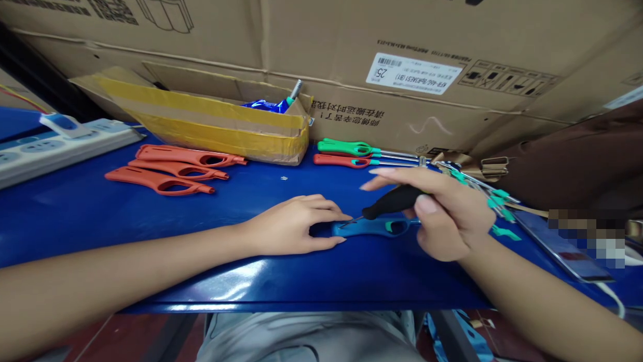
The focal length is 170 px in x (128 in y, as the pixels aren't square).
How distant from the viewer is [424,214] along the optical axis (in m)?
0.120

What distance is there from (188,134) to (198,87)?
12.1cm

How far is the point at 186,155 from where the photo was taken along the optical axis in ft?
0.949

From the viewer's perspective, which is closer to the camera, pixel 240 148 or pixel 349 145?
pixel 240 148

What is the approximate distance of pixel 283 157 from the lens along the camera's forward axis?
310 millimetres

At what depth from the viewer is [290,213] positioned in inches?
7.77

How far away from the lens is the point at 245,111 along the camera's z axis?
22.9 centimetres

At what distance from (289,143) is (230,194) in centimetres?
14.9

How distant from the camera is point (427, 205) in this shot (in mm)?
119

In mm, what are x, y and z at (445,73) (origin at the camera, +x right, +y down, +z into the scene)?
(202, -230, 272)

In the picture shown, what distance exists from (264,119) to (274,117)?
1.6 centimetres

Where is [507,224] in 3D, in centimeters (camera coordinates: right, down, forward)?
(37.9, 11.8, 33.2)

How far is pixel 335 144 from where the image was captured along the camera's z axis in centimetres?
38.4

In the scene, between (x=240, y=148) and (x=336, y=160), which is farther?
(x=336, y=160)

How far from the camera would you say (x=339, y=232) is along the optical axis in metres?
0.239

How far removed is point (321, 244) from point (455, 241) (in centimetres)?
14.0

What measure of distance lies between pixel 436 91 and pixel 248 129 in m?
0.336

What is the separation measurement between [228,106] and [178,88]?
0.183m

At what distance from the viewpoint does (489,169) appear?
38.4cm

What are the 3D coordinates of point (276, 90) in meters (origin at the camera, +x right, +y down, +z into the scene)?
(-0.077, -0.209, 0.295)
